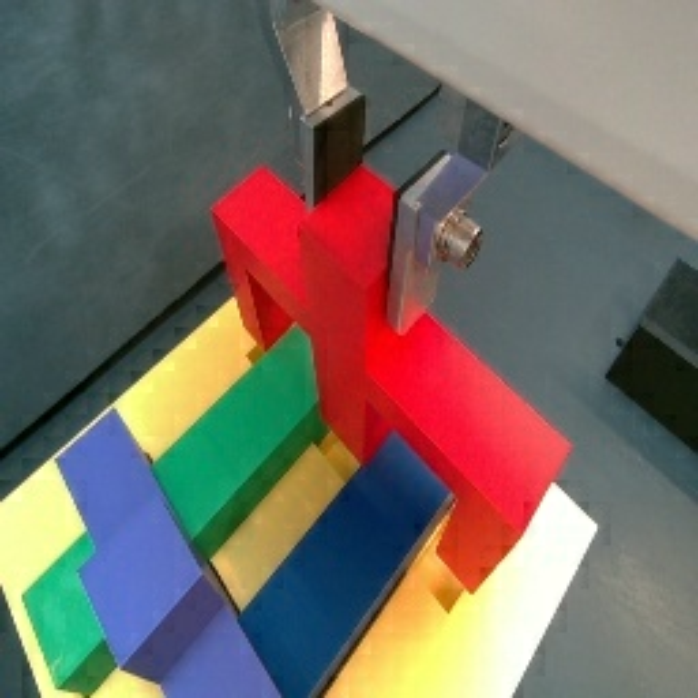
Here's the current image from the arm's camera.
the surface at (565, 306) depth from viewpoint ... 350 mm
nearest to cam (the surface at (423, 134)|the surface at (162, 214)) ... the surface at (162, 214)
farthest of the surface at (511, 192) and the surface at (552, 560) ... the surface at (511, 192)
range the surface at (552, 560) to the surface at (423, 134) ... 353 mm
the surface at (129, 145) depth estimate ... 326 mm
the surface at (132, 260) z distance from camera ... 331 mm
